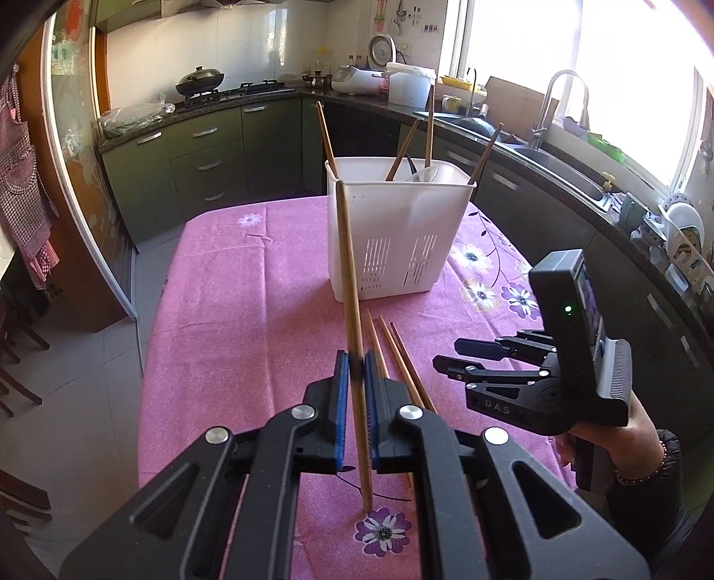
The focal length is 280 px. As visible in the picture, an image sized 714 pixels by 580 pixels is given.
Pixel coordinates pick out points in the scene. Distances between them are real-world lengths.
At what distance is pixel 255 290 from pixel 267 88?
5.847ft

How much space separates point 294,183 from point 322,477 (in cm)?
192.0

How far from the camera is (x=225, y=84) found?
4.568ft

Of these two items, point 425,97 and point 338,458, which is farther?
point 425,97

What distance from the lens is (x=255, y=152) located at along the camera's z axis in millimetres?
1488

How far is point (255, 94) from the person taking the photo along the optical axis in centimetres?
124.0

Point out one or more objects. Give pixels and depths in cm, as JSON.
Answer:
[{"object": "holder", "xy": [402, 232], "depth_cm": 26.1}, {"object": "wooden chopstick", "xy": [348, 277], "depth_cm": 12.8}, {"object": "sink", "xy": [559, 168], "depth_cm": 79.5}]

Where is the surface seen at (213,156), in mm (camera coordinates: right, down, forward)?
(-837, -807, 1331)

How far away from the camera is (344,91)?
1193mm

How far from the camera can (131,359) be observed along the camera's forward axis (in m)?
0.92

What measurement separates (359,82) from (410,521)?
1.61m

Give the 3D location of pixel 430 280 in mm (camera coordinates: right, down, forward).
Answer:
(95, -15, 333)

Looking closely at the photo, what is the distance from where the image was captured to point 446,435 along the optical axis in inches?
2.66

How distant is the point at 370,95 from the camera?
1.23m

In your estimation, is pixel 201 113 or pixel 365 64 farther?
pixel 365 64

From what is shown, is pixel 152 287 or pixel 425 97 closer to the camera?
pixel 425 97

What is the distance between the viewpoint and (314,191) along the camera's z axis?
5.839 feet

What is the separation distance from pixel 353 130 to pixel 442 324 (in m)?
1.18
